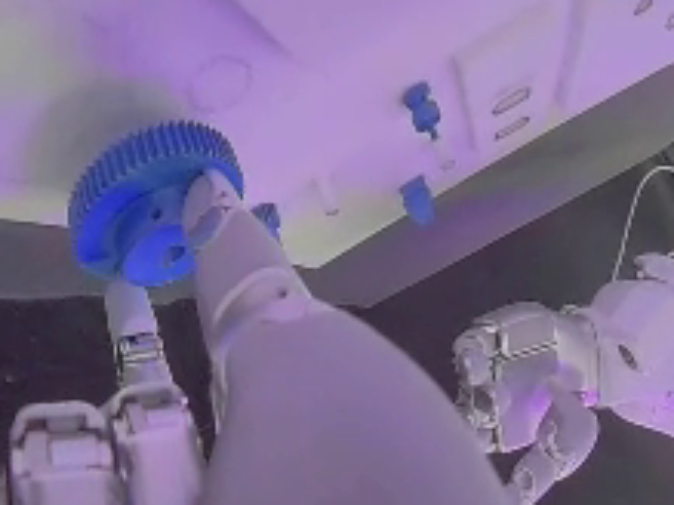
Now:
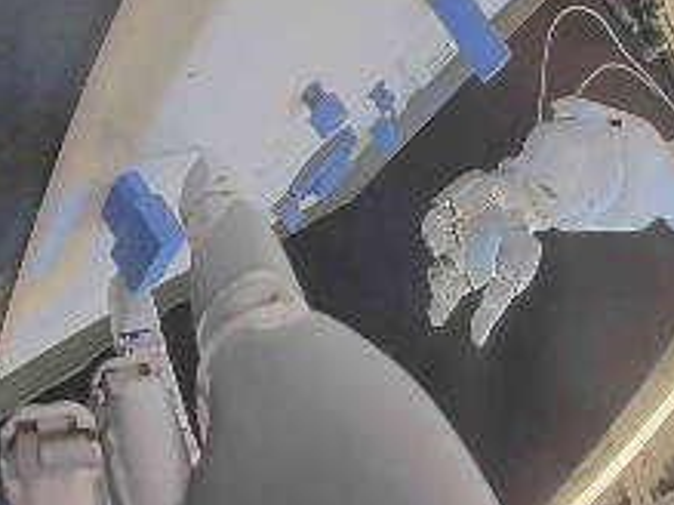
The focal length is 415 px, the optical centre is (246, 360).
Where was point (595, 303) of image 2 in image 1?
out of view
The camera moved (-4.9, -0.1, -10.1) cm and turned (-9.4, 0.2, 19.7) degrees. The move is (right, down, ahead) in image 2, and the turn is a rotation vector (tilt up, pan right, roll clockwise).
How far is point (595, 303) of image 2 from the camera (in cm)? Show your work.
In image 1: out of view, so can't triangulate
Depth: about 106.4 cm
